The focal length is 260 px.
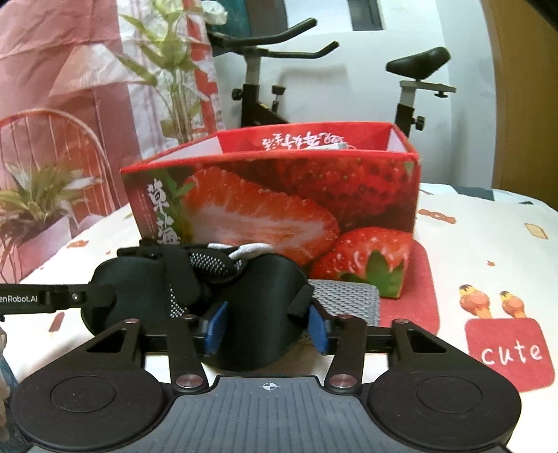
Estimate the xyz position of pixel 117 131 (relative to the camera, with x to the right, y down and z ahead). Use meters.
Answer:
(-0.362, -0.267, 0.507)

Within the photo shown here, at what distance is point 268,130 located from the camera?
1.280ft

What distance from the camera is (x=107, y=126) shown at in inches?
18.76

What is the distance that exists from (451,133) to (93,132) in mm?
1284

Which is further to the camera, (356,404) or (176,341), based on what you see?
(176,341)

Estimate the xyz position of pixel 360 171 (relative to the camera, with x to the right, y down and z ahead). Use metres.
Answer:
(0.062, -0.048, 0.163)

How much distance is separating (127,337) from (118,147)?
602 millimetres

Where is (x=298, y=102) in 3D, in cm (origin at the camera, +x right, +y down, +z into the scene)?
(14.1, -64.8, 107.7)

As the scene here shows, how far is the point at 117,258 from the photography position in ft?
0.701

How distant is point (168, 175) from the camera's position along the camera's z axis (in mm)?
231

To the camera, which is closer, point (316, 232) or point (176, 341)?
point (176, 341)

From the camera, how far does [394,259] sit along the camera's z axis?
186 mm

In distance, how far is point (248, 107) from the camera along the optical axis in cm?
90.8

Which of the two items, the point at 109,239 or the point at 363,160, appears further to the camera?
the point at 109,239

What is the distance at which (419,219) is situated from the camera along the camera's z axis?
1.040 ft

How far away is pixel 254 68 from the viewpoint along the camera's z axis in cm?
81.8

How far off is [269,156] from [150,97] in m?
0.598

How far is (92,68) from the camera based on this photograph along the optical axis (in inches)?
15.22

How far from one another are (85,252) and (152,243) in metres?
0.211

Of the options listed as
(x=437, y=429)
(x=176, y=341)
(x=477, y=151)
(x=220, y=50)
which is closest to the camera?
(x=437, y=429)

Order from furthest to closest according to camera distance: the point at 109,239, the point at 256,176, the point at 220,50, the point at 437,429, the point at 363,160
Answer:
the point at 220,50 → the point at 109,239 → the point at 256,176 → the point at 363,160 → the point at 437,429

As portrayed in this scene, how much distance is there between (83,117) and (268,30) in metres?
1.134

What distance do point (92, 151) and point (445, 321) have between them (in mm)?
667
